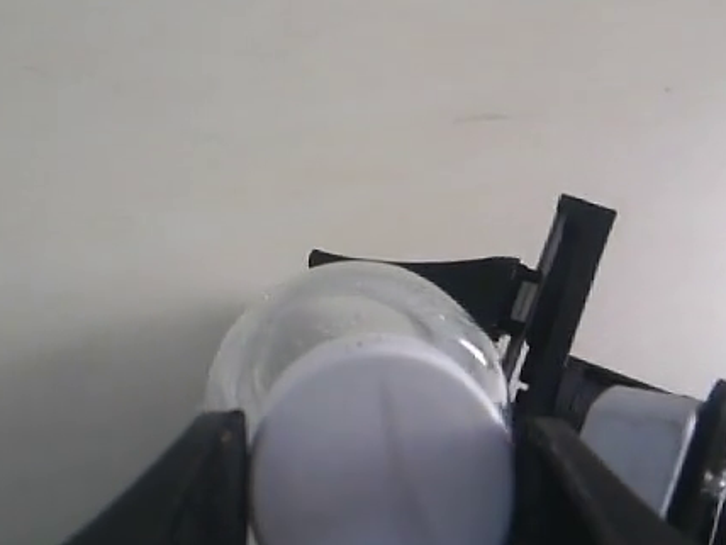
Input: Is the bottle cap located at (380, 481) nearer the camera than the surface at (72, 221) is? True or false?
Output: true
Input: What depth would a depth sensor at the camera report for the surface at (99, 347) (millimetres)? Roughly is fine. Number only.
Output: 321
Input: Going by depth from the camera, is the surface at (50, 151) the nearer one relative to the surface at (467, 175)? True or false?
Output: true
Input: Depth of the surface at (90, 33) from the viewer (millimetres)? Roughly is fine. Number only.
Output: 345
